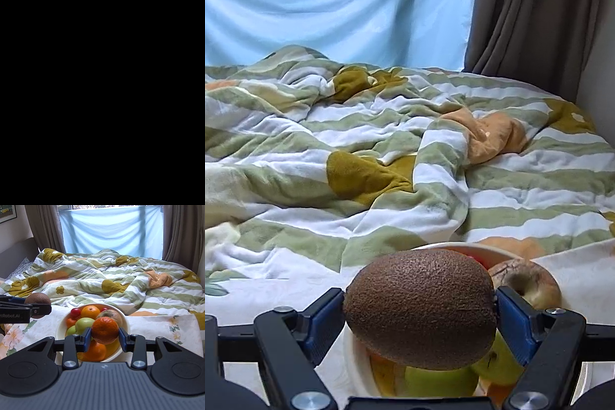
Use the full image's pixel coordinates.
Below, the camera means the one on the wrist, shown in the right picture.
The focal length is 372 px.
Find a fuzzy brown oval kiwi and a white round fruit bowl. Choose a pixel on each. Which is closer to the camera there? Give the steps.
Fuzzy brown oval kiwi: at (419, 307), depth ≈ 12.4 cm
White round fruit bowl: at (355, 365), depth ≈ 24.0 cm
Comparison: 12.4 < 24.0
Closer: fuzzy brown oval kiwi
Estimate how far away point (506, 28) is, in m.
1.195
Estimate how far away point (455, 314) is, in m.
0.123
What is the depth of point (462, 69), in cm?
148.6
